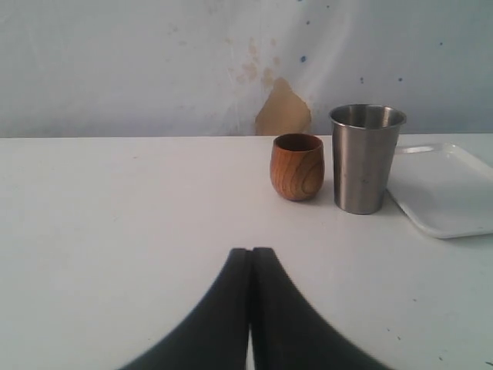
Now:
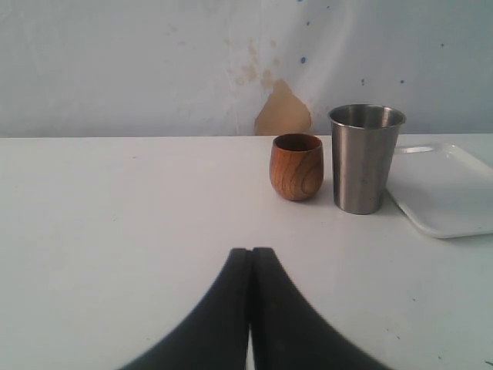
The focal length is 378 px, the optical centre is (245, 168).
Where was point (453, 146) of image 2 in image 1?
[453, 146]
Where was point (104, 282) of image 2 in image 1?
[105, 282]
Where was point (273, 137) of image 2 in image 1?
[274, 137]
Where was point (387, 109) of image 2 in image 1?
[387, 109]
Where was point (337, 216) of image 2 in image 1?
[337, 216]
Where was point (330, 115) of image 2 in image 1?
[331, 115]
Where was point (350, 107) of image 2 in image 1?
[351, 107]
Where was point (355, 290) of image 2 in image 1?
[356, 291]
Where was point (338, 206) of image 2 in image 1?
[339, 206]
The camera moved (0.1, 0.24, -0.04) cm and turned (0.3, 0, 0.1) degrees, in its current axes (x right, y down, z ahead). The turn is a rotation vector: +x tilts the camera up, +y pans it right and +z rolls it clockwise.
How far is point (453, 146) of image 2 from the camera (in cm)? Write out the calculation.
Same point in image 1: (453, 146)
Lens distortion: small
With the camera's turn undone = (453, 146) rotated by (-0.3, 0, -0.1) degrees = (453, 148)
Parallax in y = 148 - 146 = 2 px, too small to triangulate
Depth ≈ 62.8 cm
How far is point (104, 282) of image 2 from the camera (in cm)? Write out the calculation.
Same point in image 1: (105, 282)
Lens distortion: small
With the camera's turn undone = (105, 282) rotated by (-0.3, 0, -0.1) degrees = (105, 284)
Parallax in y = 284 - 282 = 2 px, too small to triangulate
Depth ≈ 38.3 cm
